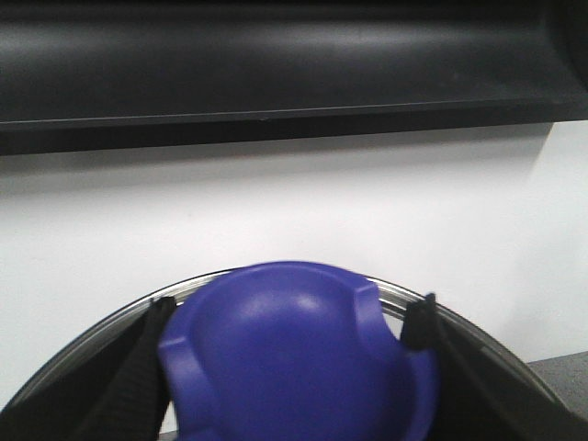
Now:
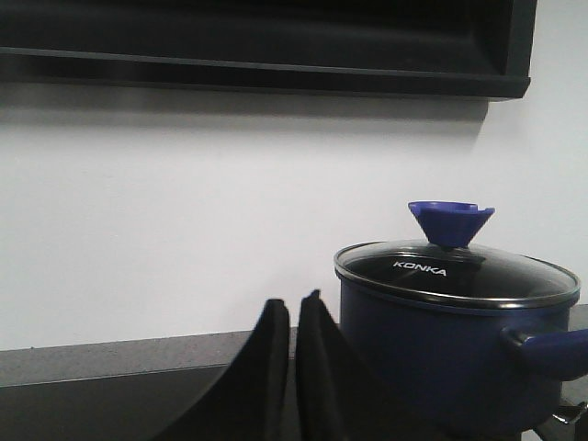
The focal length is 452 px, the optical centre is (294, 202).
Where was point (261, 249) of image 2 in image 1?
hidden
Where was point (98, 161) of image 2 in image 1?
[21, 241]
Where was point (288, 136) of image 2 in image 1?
[282, 183]
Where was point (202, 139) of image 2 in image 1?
[164, 198]
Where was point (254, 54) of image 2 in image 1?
[228, 91]
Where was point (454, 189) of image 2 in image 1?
[501, 230]
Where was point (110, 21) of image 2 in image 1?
[1, 55]
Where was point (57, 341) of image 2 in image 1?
out of view
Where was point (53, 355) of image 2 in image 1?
out of view
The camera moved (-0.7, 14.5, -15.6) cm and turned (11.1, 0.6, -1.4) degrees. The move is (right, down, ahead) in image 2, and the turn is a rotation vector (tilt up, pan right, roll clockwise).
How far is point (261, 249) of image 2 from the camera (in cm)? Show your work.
Match in image 1: hidden, so can't triangulate
Estimated depth ~ 57.6 cm
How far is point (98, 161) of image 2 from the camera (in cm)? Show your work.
Match in image 1: (21, 241)
Lens distortion: small
Corrected for the turn = (21, 241) rotated by (-11.1, -0.6, 1.4) degrees = (3, 325)
Shift in y = 325 - 161 = 164 px
Pixels from centre = 325 - 202 = 123 px
Depth = (focal length * move down - pixels from centre * move ahead) / shift = (452 * 14.5 - 123 * (-15.6)) / 164 = (6554 - (-1918.8)) / 164 = 8472.8 / 164 = 51.7 cm
